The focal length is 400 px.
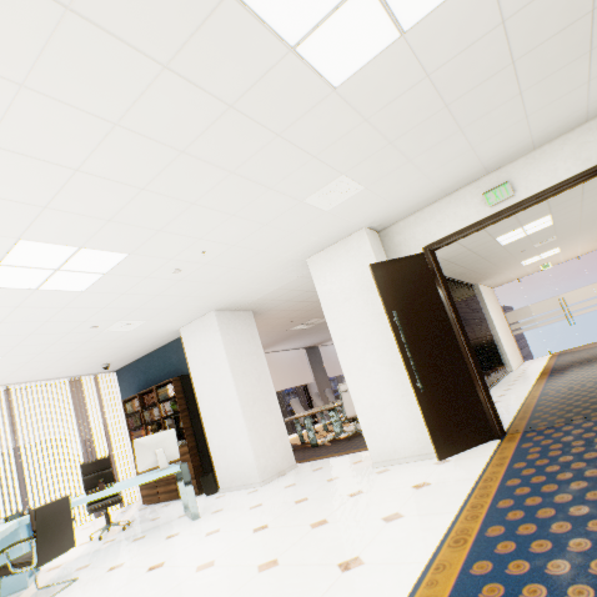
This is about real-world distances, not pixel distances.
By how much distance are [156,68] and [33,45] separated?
22.0 inches

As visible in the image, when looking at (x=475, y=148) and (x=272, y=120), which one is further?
(x=475, y=148)

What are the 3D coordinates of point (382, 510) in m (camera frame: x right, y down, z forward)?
(0.74, 1.87, 3.43)

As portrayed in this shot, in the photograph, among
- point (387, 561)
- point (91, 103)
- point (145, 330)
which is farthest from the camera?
point (145, 330)

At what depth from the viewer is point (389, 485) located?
13.6ft

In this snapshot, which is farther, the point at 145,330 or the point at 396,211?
the point at 145,330

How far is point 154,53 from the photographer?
210cm

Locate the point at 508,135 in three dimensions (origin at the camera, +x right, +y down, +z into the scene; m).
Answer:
(2.10, -1.62, 4.15)

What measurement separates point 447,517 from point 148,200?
337 centimetres

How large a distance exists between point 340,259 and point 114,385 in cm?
689

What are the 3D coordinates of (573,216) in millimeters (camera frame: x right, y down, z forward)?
(5613, -1640, 8384)

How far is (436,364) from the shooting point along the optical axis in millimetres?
4824

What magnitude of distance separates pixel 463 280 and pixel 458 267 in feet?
7.41

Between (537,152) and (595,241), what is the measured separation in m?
9.93

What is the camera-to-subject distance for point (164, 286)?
5.16 m

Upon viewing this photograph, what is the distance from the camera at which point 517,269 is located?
13.0 m

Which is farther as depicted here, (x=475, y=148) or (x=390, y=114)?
(x=475, y=148)

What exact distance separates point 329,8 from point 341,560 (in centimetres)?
336

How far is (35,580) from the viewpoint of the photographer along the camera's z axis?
13.5 ft

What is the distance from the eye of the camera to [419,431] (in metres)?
4.84

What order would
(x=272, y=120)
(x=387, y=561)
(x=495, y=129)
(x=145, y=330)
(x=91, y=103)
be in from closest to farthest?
(x=91, y=103) < (x=387, y=561) < (x=272, y=120) < (x=495, y=129) < (x=145, y=330)

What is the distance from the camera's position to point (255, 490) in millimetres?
6010

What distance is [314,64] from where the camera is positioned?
2.50m
